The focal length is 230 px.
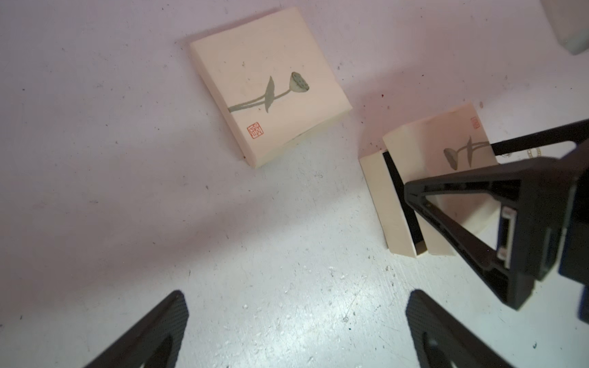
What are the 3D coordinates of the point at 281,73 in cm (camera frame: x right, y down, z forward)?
(-0.9, -7.5, 16.3)

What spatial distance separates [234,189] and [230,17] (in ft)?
0.464

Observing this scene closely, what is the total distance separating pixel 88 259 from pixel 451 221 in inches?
9.21

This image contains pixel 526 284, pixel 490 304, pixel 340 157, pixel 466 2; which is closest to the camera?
pixel 526 284

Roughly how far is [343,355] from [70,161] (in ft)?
0.791

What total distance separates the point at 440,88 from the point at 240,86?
0.227 meters

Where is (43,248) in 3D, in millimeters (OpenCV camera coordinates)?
(-157, 38, 146)

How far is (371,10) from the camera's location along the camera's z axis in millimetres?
239

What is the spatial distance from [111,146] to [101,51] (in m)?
0.068

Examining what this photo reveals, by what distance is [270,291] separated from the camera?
180mm

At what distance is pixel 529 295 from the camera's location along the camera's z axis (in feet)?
0.365

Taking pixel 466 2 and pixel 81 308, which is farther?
pixel 466 2

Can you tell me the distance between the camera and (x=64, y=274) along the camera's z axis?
14.7 centimetres

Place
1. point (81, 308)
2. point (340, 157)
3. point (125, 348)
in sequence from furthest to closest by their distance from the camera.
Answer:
1. point (340, 157)
2. point (81, 308)
3. point (125, 348)

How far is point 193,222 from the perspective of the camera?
170 millimetres

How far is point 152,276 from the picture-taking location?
160mm

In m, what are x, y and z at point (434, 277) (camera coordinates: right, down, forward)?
(0.133, 0.083, 0.222)

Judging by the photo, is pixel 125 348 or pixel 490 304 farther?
pixel 490 304

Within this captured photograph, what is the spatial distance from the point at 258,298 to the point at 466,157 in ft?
0.607

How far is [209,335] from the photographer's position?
0.543 ft

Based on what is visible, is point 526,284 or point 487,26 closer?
point 526,284

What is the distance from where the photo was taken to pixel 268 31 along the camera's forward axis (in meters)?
0.164

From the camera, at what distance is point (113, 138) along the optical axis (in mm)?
162
